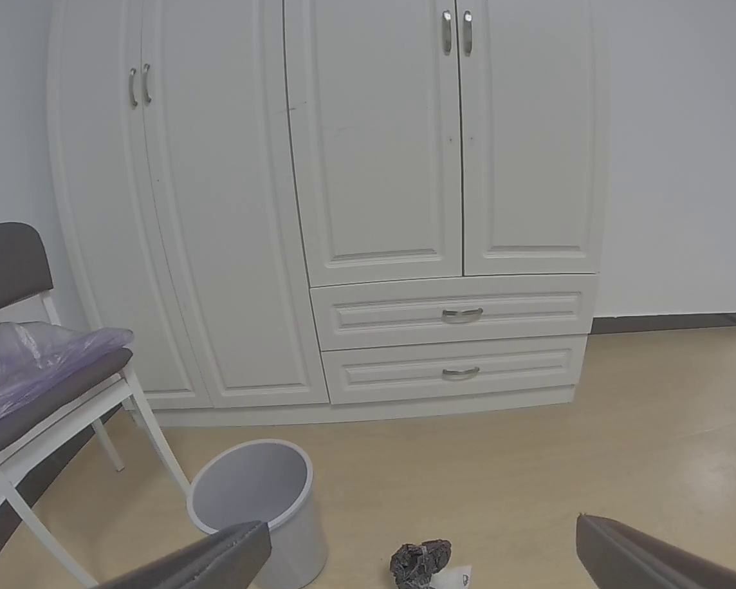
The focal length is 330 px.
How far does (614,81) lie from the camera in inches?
43.98

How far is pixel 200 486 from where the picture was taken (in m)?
0.51

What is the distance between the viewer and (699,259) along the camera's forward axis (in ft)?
4.14

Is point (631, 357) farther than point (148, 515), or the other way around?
point (631, 357)

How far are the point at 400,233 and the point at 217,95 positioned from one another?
1.897ft

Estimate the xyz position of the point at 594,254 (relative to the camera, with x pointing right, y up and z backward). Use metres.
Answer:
(0.612, 0.132, -0.798)

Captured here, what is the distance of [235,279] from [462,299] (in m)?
0.61

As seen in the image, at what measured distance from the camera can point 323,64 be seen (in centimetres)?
73.0

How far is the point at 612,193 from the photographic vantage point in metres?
1.25

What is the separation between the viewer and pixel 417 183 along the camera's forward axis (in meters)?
0.80

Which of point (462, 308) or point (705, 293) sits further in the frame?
point (705, 293)

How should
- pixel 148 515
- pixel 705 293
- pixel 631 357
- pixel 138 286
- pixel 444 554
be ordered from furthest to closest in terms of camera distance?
pixel 705 293, pixel 631 357, pixel 138 286, pixel 148 515, pixel 444 554

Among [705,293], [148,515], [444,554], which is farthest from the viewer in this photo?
[705,293]

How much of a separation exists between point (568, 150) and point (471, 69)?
30.9cm

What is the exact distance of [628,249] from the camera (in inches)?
51.64

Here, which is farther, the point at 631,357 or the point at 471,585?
the point at 631,357

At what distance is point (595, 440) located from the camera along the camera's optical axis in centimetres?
75.7

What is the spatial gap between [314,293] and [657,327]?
176.2 centimetres

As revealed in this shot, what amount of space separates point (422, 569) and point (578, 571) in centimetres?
33.9

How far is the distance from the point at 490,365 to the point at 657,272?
1205 millimetres

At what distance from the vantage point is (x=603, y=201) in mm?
757

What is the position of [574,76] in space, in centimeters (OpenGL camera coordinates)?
(48.3, 57.1, -67.9)

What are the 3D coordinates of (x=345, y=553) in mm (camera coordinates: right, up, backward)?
(-62, -525, -560)
